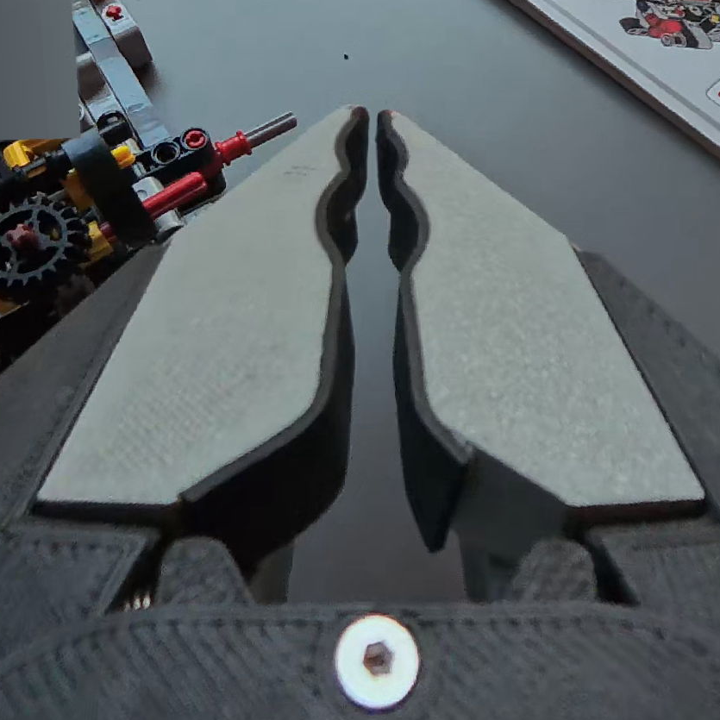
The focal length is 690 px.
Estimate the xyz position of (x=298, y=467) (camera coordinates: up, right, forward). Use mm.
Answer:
(-9, -6, 75)

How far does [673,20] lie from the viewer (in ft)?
0.677

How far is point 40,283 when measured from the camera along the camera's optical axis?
0.430 ft

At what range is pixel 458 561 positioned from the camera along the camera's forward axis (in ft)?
0.558

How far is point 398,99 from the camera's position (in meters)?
0.204

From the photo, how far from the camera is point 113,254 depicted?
160 millimetres

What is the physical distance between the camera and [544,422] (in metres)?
0.076

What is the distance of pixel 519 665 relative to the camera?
0.186 ft

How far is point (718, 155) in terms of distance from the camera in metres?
0.196

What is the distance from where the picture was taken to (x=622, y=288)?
0.089 m

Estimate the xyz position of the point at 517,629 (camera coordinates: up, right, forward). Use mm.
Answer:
(-19, 12, 58)
